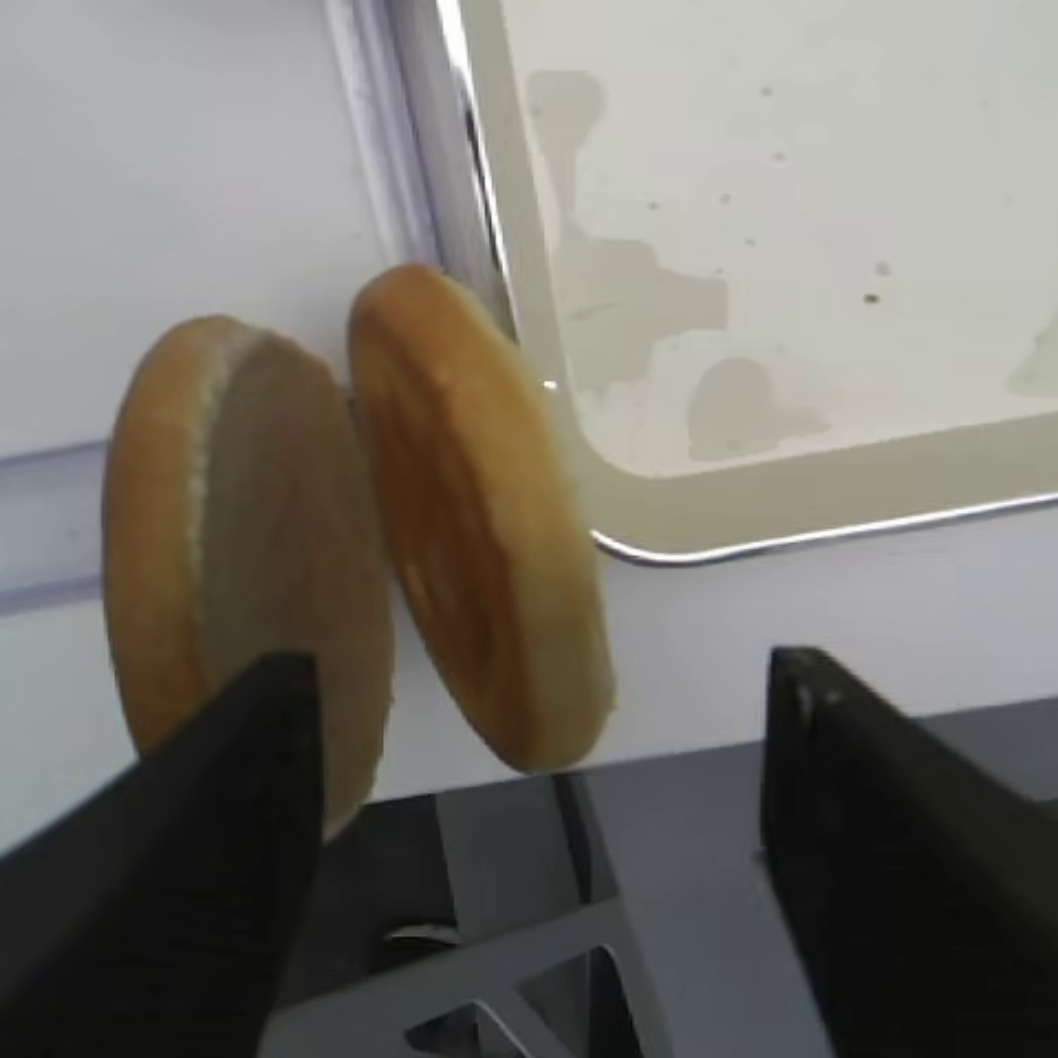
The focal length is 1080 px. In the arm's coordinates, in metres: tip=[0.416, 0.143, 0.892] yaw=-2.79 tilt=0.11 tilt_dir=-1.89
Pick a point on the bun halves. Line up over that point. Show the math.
Bun halves: at (358, 532)
Spot straight below the gripper: (525, 611)
Gap right in the picture ≈ -0.029 m
Gap up in the picture ≈ -0.010 m (measured in the arm's xy plane; from this camera angle, the point appears above the landing spot)
Picture right, in the arm's axes = (cos(yaw), sin(yaw)) = (cos(-2.79), sin(-2.79)) = (-0.939, -0.344)
Picture up, in the arm's axes = (-sin(yaw), cos(yaw)) = (0.344, -0.939)
Move = gap right · picture right + gap up · picture up = -0.029 · (-0.939, -0.344) + (-0.010) · (0.344, -0.939) = (0.024, 0.019) m
New position = tip + move = (0.416, 0.143) + (0.024, 0.019) = (0.440, 0.162) m
Length of the move = √(0.024² + 0.019²) = 0.031 m
Already lined up (within 0.02 m)? 0.031 ≥ 0.02, so no
